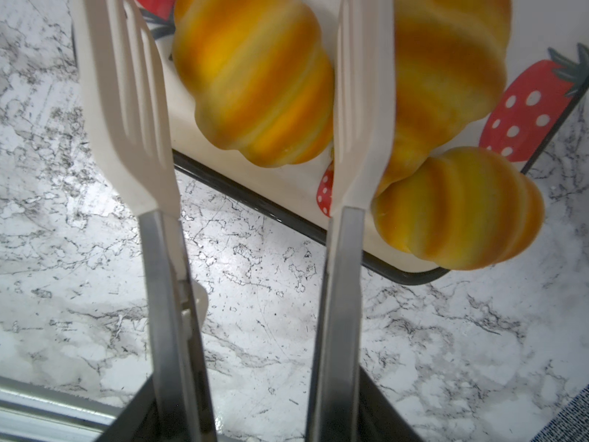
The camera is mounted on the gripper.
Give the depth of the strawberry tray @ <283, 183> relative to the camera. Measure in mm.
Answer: 155 mm
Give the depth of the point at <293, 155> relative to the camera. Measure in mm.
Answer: 121 mm
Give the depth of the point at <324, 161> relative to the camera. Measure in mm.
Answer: 160 mm
